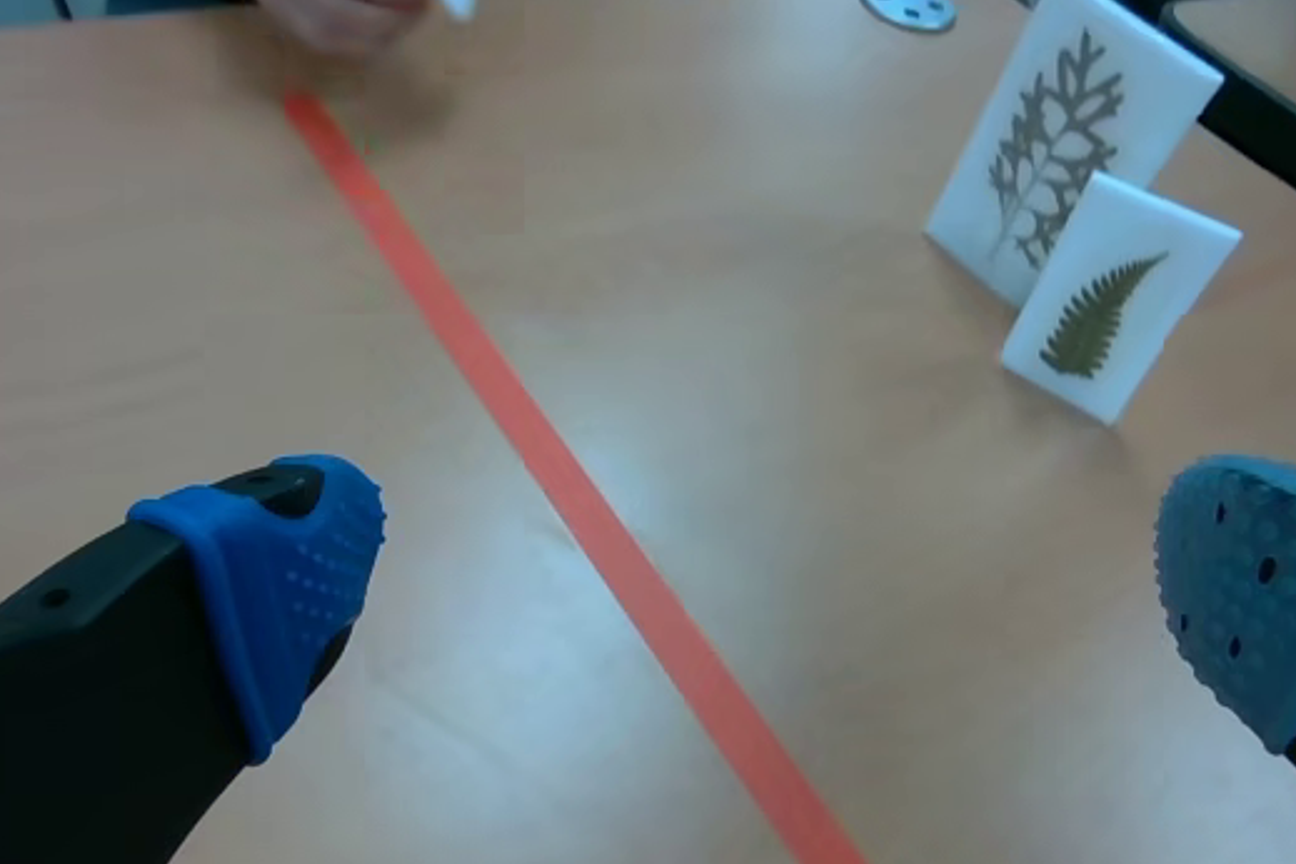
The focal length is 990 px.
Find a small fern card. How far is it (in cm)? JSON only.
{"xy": [1114, 295], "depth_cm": 44.2}
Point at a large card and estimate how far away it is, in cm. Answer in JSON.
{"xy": [1065, 136], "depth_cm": 46.6}
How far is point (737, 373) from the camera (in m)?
0.447
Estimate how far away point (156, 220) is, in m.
0.432
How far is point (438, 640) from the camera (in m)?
0.333
